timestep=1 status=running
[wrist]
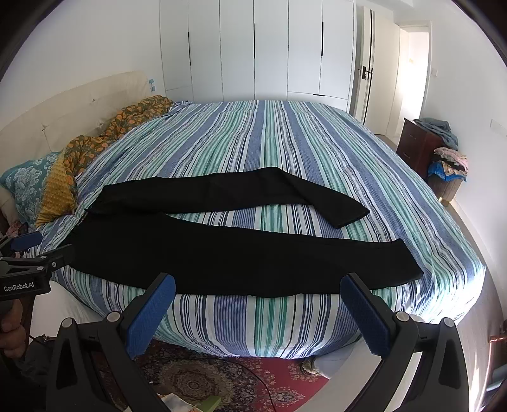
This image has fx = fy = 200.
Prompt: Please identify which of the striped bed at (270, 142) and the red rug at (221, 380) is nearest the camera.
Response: The red rug is nearer.

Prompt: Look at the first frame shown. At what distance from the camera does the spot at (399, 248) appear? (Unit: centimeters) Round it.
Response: Somewhere near 33 cm.

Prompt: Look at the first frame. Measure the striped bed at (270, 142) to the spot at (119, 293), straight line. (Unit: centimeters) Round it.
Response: Around 73 cm.

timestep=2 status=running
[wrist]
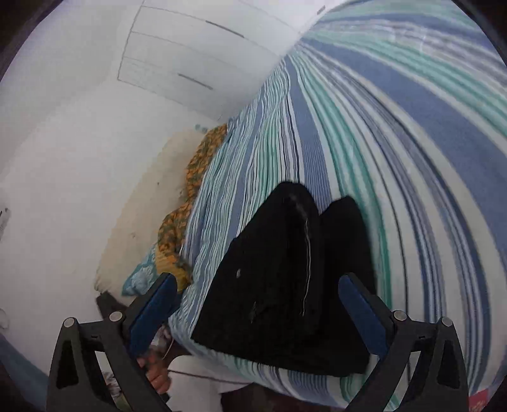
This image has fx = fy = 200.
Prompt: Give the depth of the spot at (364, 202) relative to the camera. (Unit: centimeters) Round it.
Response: Roughly 22 cm.

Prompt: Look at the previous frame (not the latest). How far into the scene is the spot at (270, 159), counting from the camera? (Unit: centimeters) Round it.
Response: Its depth is about 66 cm.

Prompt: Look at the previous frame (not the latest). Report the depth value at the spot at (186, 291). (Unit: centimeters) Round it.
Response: It's roughly 29 cm from the lens.

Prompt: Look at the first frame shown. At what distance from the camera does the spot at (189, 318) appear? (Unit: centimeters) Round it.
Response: Roughly 28 cm from the viewpoint.

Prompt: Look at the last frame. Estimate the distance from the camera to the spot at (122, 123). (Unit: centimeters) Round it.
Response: Approximately 152 cm.

